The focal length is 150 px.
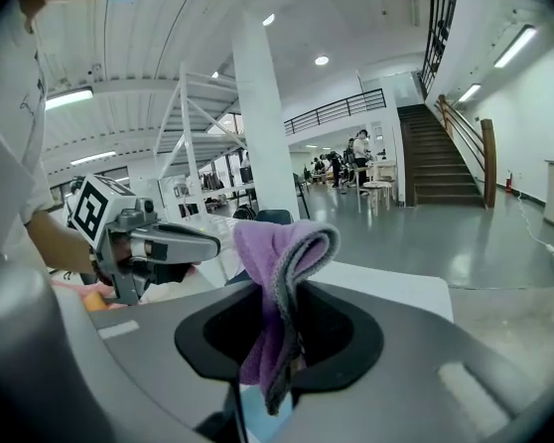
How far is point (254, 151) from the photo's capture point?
3.386 feet

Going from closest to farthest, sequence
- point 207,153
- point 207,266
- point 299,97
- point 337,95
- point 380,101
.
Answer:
1. point 207,153
2. point 207,266
3. point 380,101
4. point 337,95
5. point 299,97

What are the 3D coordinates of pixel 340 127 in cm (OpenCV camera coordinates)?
(241.7, -355.8, 479.9)

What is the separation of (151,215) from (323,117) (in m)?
6.71

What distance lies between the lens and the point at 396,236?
1.34 meters

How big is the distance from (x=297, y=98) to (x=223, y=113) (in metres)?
5.80

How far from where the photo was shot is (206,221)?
0.97 meters

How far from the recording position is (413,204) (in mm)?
1855

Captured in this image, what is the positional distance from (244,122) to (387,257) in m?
1.63

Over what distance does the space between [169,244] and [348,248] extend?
61.54 inches

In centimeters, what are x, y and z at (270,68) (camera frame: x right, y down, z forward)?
(-6.2, -125.5, 87.0)

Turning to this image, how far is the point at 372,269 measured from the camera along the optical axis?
499 mm

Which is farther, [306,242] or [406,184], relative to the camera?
[406,184]

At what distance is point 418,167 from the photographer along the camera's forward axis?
1912 mm

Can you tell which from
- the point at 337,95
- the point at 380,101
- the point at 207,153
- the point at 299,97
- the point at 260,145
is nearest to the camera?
the point at 260,145

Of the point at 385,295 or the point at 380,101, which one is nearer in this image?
the point at 385,295

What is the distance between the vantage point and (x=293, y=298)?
0.10 metres

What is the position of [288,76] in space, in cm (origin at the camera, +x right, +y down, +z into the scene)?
(40.5, -545.0, 418.6)

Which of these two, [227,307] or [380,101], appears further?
[380,101]

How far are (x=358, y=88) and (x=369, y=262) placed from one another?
6.38 meters

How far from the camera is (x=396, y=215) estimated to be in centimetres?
178.2

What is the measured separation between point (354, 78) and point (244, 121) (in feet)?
20.39

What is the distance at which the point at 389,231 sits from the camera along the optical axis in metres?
1.47
